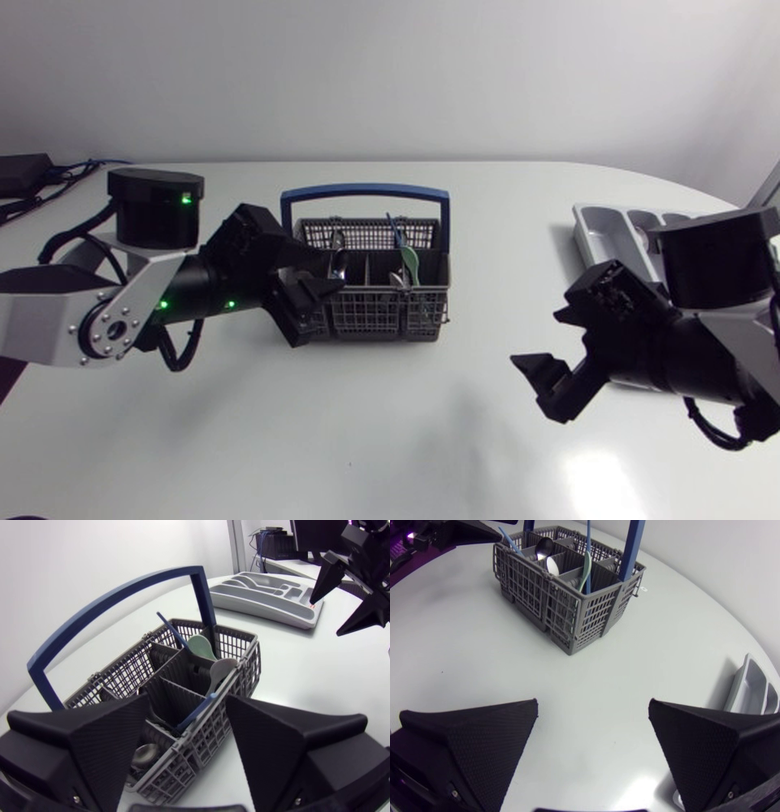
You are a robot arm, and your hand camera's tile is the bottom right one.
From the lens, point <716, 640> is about 0.380 m away.
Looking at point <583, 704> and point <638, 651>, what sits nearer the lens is point <583, 704>.
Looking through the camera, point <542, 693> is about 0.245 m away.
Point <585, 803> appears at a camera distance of 0.178 m.
